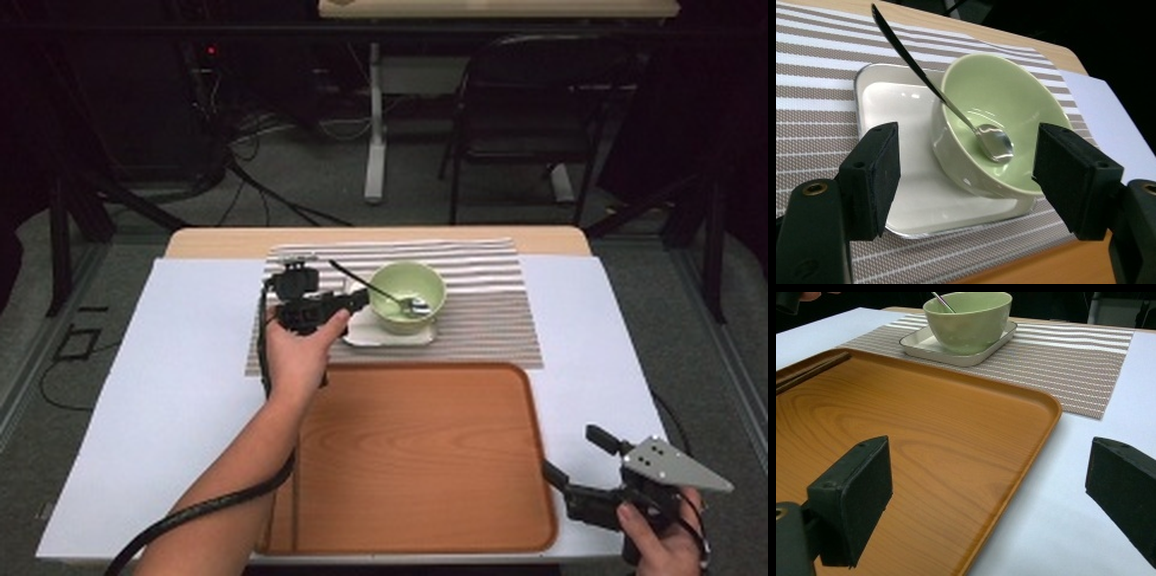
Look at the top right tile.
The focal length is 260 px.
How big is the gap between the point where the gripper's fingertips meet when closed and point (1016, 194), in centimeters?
6.9

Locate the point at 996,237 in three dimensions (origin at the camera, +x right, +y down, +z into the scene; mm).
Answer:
(25, 79, 214)

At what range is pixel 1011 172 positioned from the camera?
0.24 meters

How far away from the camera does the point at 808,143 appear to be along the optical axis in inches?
7.00

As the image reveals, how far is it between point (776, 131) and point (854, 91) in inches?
2.41

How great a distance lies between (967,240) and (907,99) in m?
0.13

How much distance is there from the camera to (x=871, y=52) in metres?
0.25

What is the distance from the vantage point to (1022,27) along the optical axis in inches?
51.60

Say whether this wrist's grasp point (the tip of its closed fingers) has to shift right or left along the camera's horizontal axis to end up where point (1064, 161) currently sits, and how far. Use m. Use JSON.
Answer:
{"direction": "right", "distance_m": 0.029}

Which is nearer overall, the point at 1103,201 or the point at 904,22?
the point at 1103,201

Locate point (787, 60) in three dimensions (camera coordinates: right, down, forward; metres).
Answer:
(-0.146, -0.066, 0.201)

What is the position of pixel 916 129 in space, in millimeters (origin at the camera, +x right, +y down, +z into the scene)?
(-44, -11, 225)

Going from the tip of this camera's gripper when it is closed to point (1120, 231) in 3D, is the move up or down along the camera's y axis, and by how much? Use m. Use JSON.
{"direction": "down", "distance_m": 0.023}

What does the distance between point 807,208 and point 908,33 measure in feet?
0.93

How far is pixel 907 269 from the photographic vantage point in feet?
0.56

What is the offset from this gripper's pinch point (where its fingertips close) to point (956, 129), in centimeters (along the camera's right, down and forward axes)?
(-1.2, -1.4, 13.4)

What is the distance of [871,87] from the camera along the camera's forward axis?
224 millimetres

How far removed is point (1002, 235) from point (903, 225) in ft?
0.28

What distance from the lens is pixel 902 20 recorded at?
318 millimetres

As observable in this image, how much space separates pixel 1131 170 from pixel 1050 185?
1.124 ft

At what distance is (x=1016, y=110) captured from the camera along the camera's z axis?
0.815ft

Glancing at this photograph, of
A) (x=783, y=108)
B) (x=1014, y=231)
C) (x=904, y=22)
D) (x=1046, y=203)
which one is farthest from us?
(x=904, y=22)

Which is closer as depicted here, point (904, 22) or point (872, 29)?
point (872, 29)

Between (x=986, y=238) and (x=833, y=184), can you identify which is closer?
(x=833, y=184)

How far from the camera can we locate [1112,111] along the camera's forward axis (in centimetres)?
43.4

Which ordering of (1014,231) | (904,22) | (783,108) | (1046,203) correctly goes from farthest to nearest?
(904,22), (1046,203), (1014,231), (783,108)

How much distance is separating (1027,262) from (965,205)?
0.07 metres
